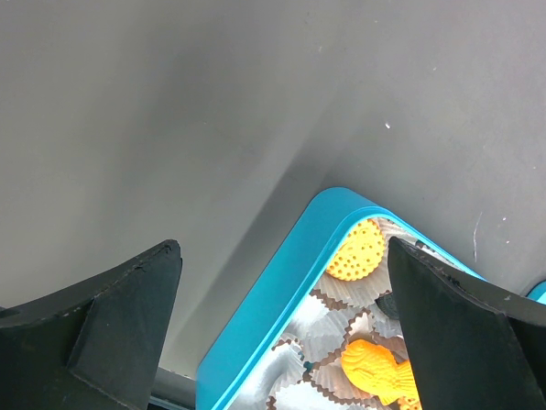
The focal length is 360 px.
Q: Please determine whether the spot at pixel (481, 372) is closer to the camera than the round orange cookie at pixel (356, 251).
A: yes
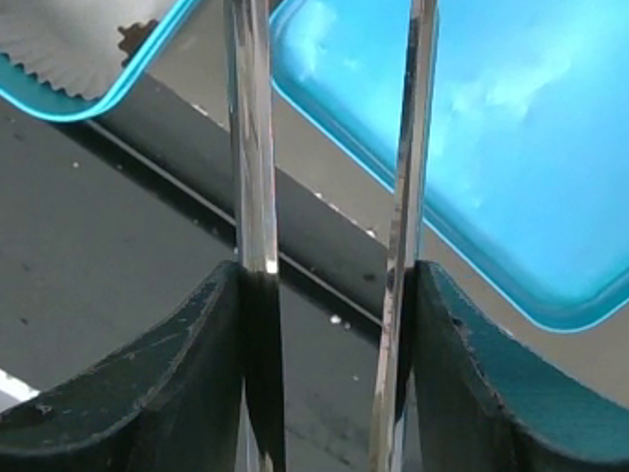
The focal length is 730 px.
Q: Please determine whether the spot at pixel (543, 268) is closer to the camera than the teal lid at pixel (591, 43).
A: no
